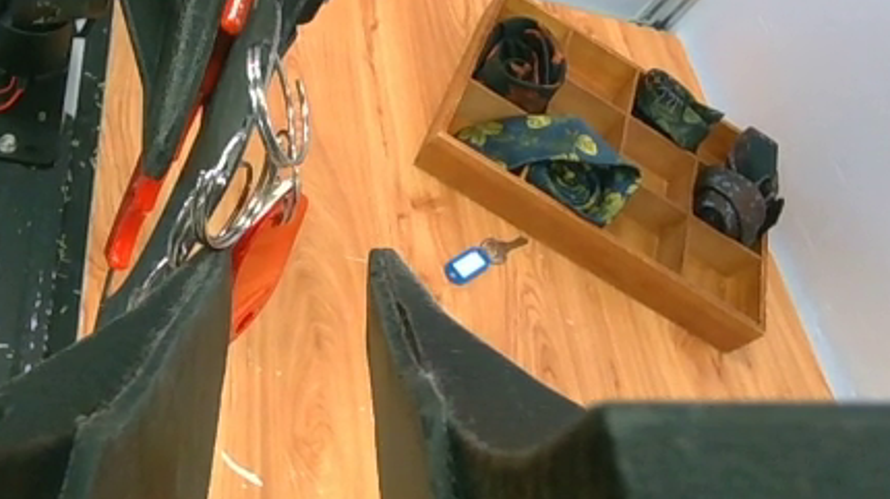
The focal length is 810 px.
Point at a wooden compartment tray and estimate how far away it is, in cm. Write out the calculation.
Pixel: (657, 251)
Edges: (457, 71), (764, 262)
Size in the image = √((764 − 457)² + (262 − 71)²) = 362 px
Actual size ≈ 35.2 cm
Depth = focal length × actual size / size in the image = 810 × 35.2 / 362 = 78.8 cm
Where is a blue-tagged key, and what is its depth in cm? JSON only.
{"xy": [472, 261], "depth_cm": 69.5}
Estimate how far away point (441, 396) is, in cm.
8.0
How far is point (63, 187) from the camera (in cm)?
59.4
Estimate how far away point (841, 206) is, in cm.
81.1
